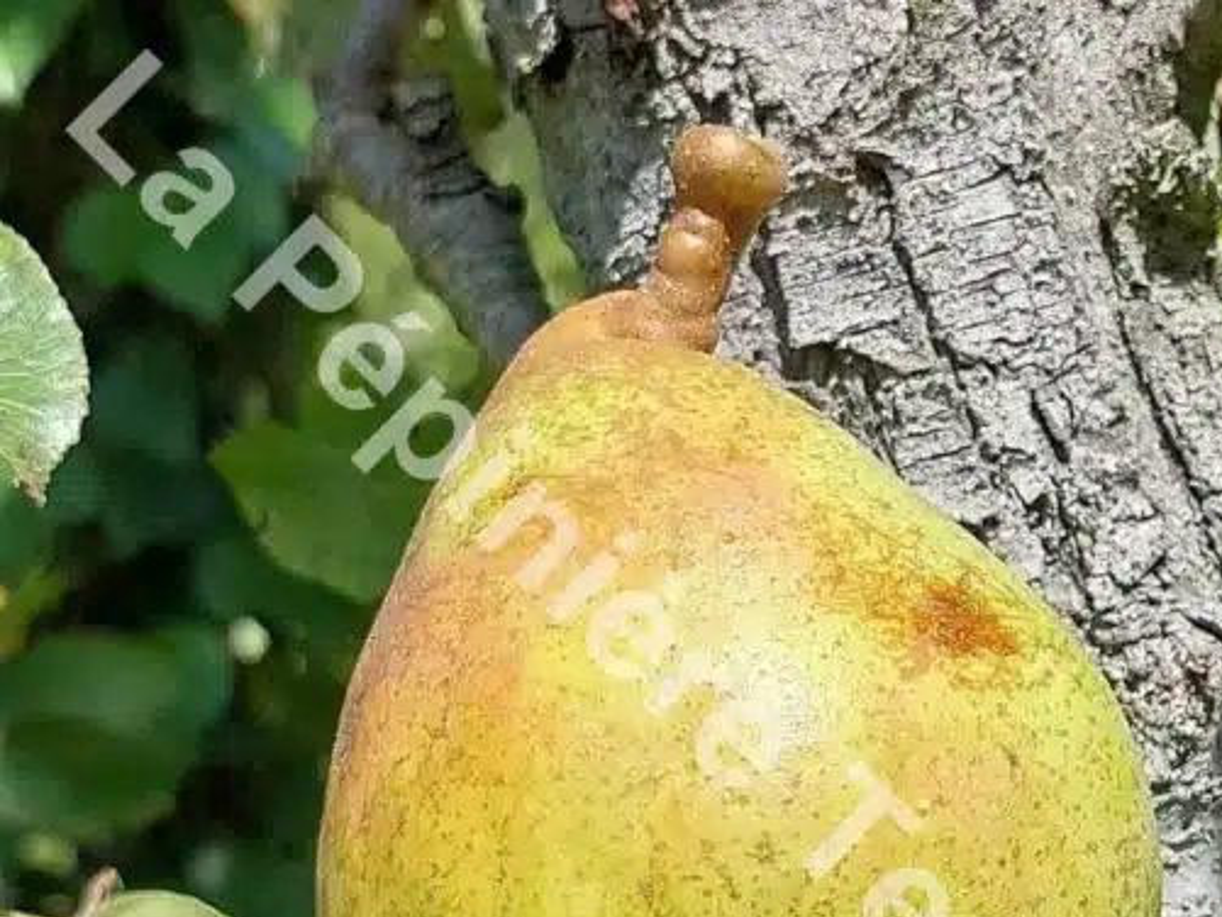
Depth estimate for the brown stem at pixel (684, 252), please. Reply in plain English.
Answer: 0.324 meters or so.
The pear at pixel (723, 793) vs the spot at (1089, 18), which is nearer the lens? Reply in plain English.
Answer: The closer one is the pear at pixel (723, 793).
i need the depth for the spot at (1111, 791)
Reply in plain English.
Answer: I'd say 0.307 meters.
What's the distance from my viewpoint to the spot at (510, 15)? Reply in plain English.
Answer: About 0.376 meters.
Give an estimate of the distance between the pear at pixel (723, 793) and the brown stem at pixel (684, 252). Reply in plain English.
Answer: Best guess: 0.063 meters.
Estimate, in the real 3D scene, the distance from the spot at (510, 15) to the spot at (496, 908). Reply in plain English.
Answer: I get 0.129 meters.
